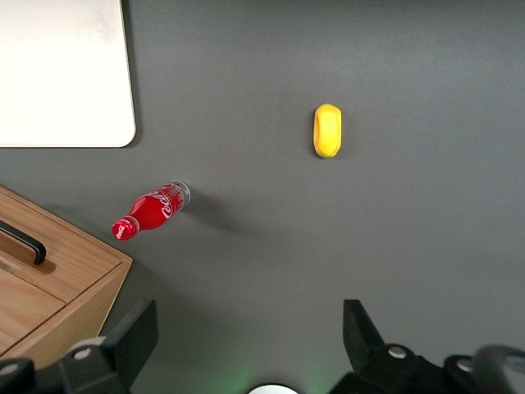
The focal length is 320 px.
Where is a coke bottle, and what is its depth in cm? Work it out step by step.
Position in the image: (156, 207)
Edge pixels: (143, 196), (158, 225)
Size in the image = √((158 - 143)² + (225 - 196)²) = 33 px
Actual size ≈ 5.0 cm
Distance from the camera = focal length × actual size / size in the image = 320 × 5.0 / 33 = 48.5 cm
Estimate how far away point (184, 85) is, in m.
0.53
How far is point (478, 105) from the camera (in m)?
0.49
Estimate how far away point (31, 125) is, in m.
0.57
